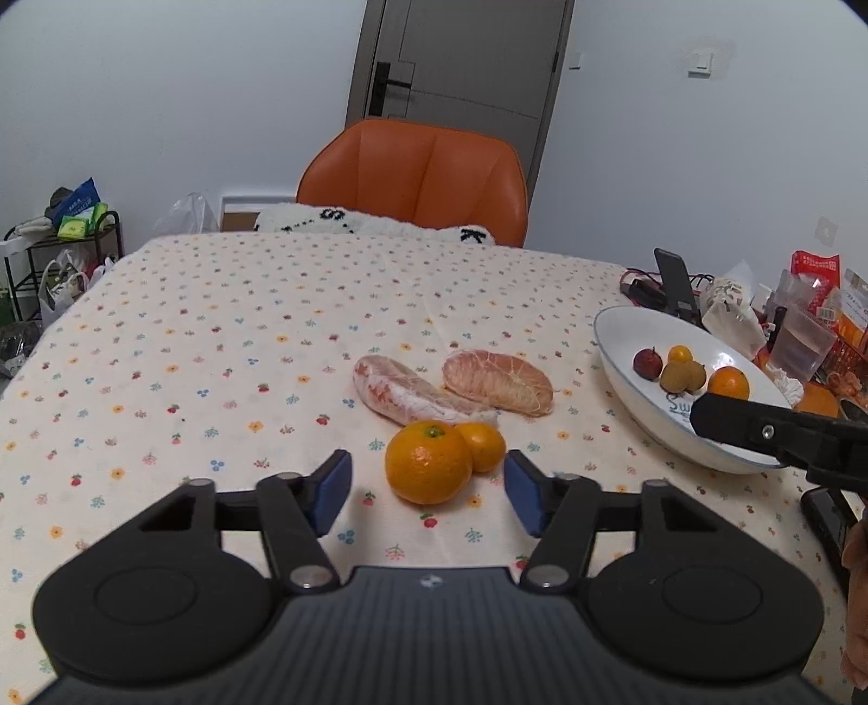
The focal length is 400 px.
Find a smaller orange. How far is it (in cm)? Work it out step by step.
Location: (482, 446)
Endpoints: (473, 421), (494, 468)
Apparent size = sqrt((494 - 473)^2 + (468 - 421)^2) = 51 px
Real size ≈ 2.5 cm
Distance from the camera = focal length * real size / apparent size = 400 * 2.5 / 51 = 19.6 cm
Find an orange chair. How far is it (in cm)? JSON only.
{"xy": [415, 177], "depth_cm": 79.2}
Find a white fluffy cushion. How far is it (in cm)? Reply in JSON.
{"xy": [369, 223], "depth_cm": 72.8}
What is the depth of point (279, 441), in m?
0.192
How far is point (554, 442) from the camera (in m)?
0.227
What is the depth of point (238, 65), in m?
1.118
